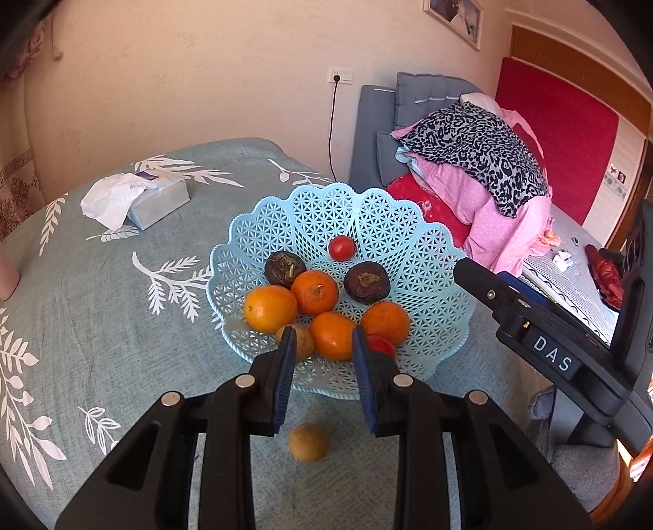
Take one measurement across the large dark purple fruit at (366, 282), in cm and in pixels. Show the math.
Real size ≈ 3.9 cm
Edge pixels: (346, 291), (387, 274)
Size in pixels = √((387 − 346)² + (291 − 274)²) = 44 px
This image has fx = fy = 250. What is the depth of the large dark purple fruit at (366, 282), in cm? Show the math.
Depth = focal length × real size ÷ size in pixels = 250 × 3.9 ÷ 44 = 22.2 cm
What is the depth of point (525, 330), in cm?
8.1
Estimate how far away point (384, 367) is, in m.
0.089
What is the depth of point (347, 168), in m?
1.548
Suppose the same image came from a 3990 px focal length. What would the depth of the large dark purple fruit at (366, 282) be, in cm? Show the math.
Depth = focal length × real size ÷ size in pixels = 3990 × 3.9 ÷ 44 = 353.7 cm
